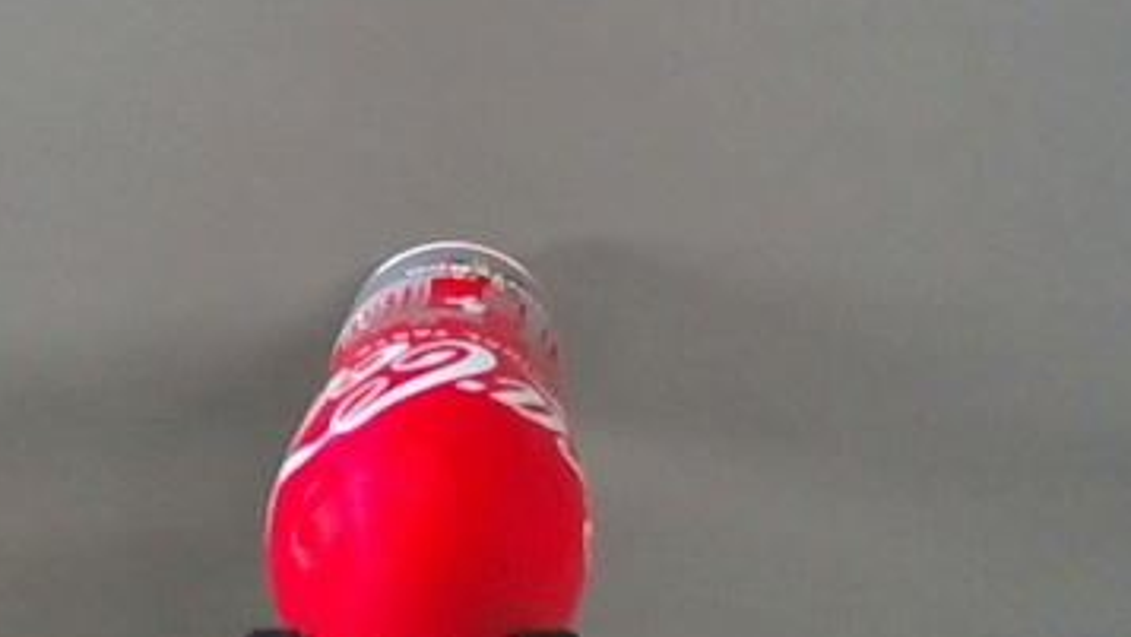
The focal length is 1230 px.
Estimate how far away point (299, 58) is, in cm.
32.1
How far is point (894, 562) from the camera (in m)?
0.345
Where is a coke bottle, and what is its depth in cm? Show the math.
Position in the image: (432, 508)
Edges: (281, 617), (569, 622)
Size in the image = √((569 − 281)² + (622 − 617)²) = 288 px
Real size ≈ 3.8 cm
Depth = focal length × real size / size in the image = 1230 × 3.8 / 288 = 16.2 cm
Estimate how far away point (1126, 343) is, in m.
0.330
